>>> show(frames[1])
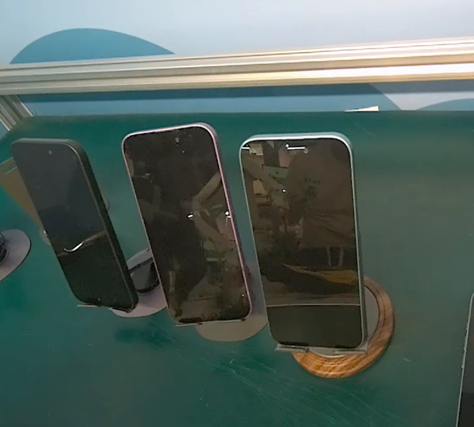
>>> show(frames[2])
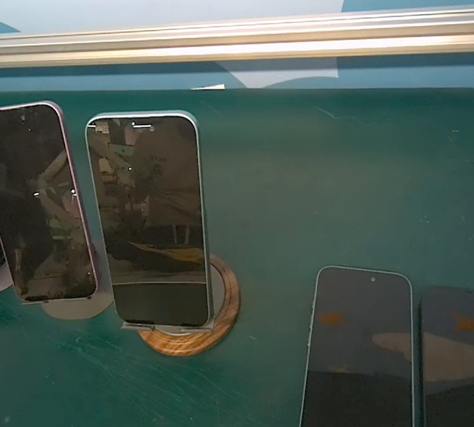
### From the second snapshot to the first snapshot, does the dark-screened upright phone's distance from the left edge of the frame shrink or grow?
grow

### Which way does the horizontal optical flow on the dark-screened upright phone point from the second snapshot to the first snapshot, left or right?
right

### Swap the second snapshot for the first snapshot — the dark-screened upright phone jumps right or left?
right

